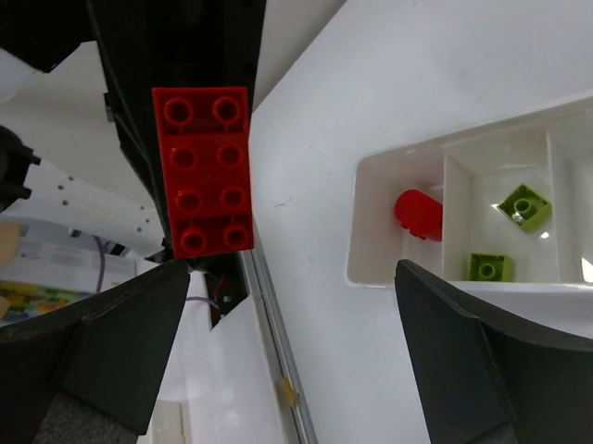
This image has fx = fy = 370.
Turn this photo 90° to the right: does the red lego located at 202,122 end up above or below the lime green brick located at 523,207?
=> above
If this were one lens of a stereo pair, which would show the larger disparity between left and right images: the red lego located at 202,122 or the lime green brick located at 523,207?
=> the red lego
If motion from the red lego located at 202,122's position to the lime green brick located at 523,207's position continued one more equal step, would it end up to the left or right of the lime green brick located at 523,207?
=> right
With focus locked on the red lego located at 202,122, does the lime green brick located at 523,207 sit in front of the focus or behind the focus?
=> behind the focus
